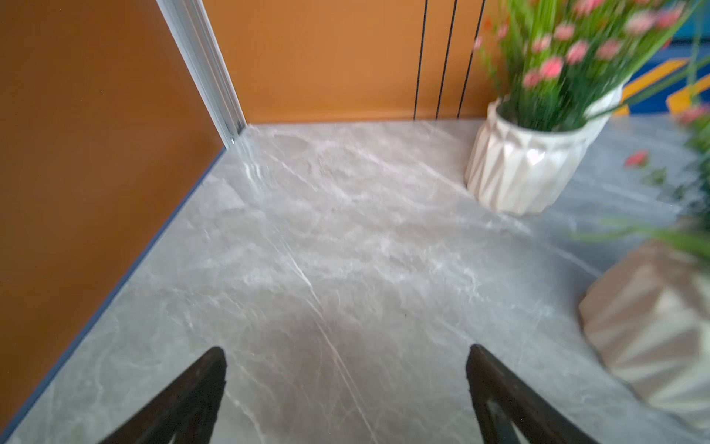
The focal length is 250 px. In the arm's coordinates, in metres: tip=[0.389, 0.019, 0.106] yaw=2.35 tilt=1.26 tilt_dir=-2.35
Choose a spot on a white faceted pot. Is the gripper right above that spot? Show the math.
White faceted pot: at (642, 341)
Where the gripper would land: (358, 411)
Offset right in the image ≈ 0.165 m
Offset up in the image ≈ 0.022 m
Image right, in the arm's axes = (cos(yaw), sin(yaw)) = (cos(2.35), sin(2.35)) = (-0.703, 0.711)
Image up, in the arm's axes = (-sin(yaw), cos(yaw)) = (-0.711, -0.703)
Move = offset right * image right + offset up * image up = 0.165 * (-0.703, 0.711) + 0.022 * (-0.711, -0.703) = (-0.132, 0.102) m
Target = tip + move = (0.389, 0.019) + (-0.132, 0.102) = (0.257, 0.121) m
Length of the move = sqrt((-0.132)^2 + 0.102^2) = 0.167 m
Lined up (within 0.02 m)? 0.167 >= 0.02, so no
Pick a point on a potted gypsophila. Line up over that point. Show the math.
Potted gypsophila: at (575, 47)
Where the gripper would land: (358, 411)
Offset right in the image ≈ 0.152 m
Offset up in the image ≈ 0.153 m
Image right, in the arm's axes = (cos(yaw), sin(yaw)) = (cos(2.35), sin(2.35)) = (-0.703, 0.711)
Image up, in the arm's axes = (-sin(yaw), cos(yaw)) = (-0.711, -0.703)
Move = offset right * image right + offset up * image up = 0.152 * (-0.703, 0.711) + 0.153 * (-0.711, -0.703) = (-0.216, 0.001) m
Target = tip + move = (0.389, 0.019) + (-0.216, 0.001) = (0.173, 0.020) m
Length of the move = sqrt((-0.216)^2 + 0.001^2) = 0.216 m
Lined up before the move (within 0.02 m)? 0.216 >= 0.02, so no
